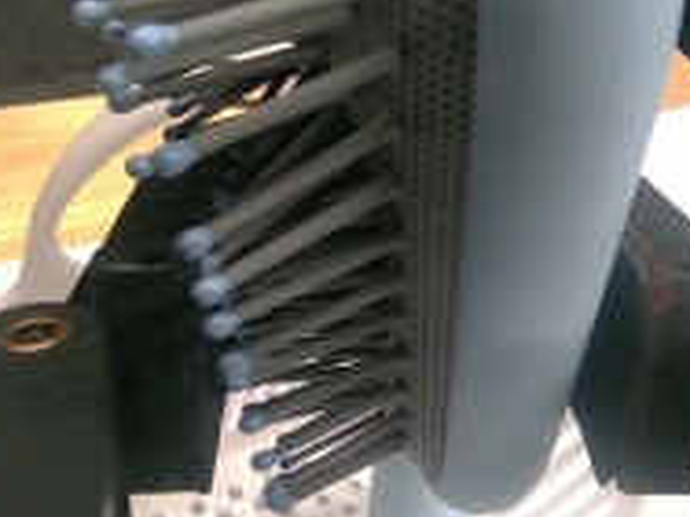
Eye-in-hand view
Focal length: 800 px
Report the depth value at the surface at column 343, row 247.
around 8.4 centimeters
Estimate the distance between the camera and the surface at column 394, row 397.
around 9.4 centimeters
The surface at column 163, row 247 is it farther from camera than the surface at column 23, row 441?
yes
Estimate how far from the lens the surface at column 365, row 408 is.
around 9.5 centimeters
Depth estimate for the surface at column 361, row 163, please.
around 8.0 centimeters
I'd like the distance from the camera to the surface at column 108, row 284.
around 8.3 centimeters
